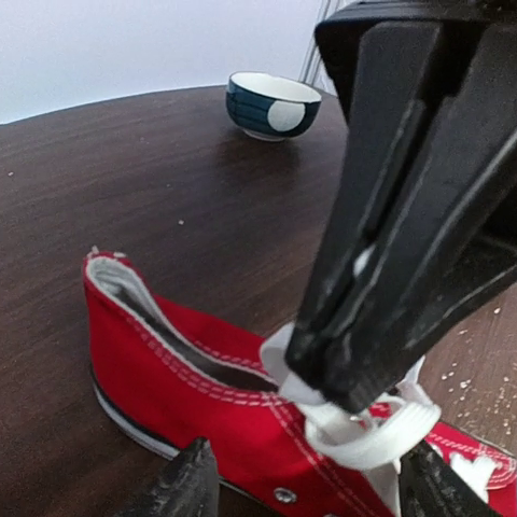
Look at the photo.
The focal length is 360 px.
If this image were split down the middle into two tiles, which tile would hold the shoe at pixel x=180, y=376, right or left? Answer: Left
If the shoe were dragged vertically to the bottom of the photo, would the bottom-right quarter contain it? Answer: No
